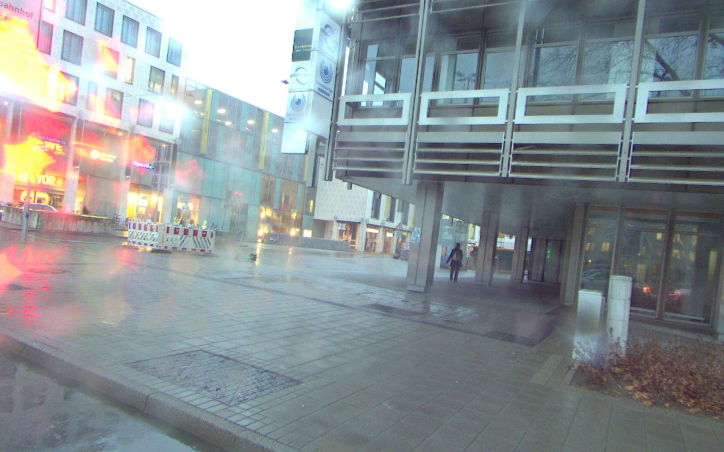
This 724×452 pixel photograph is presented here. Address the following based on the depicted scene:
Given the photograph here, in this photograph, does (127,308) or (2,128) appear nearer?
(127,308)

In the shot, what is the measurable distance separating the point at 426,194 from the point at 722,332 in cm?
768

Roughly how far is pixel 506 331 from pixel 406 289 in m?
5.56

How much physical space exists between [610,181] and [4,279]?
1215 cm

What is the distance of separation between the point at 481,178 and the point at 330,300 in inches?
210

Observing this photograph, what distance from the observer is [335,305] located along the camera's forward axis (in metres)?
10.1

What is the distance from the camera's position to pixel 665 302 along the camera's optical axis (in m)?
13.5

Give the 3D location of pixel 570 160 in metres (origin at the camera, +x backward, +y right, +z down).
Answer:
(-12.10, 5.11, -1.54)

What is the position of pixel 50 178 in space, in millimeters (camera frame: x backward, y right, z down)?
(-48286, -30520, -4399)

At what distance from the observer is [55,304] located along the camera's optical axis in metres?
7.11

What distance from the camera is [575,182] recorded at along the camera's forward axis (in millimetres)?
11993

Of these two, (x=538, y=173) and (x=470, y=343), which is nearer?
(x=470, y=343)

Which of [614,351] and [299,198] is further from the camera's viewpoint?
[299,198]

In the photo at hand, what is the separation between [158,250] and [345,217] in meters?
58.4

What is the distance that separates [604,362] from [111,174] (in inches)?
2122

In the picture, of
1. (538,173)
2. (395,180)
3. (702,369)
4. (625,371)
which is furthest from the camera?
(395,180)

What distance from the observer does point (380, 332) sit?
756 centimetres

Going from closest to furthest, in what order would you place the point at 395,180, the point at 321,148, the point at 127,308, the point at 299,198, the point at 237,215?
the point at 127,308 → the point at 395,180 → the point at 321,148 → the point at 237,215 → the point at 299,198

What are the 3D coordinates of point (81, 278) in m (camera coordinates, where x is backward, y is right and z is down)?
(-9.91, -5.69, 1.03)

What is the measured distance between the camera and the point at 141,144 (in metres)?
54.0

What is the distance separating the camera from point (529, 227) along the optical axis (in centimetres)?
2753

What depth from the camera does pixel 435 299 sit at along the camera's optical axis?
43.1 feet

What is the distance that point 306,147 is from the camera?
1666 cm
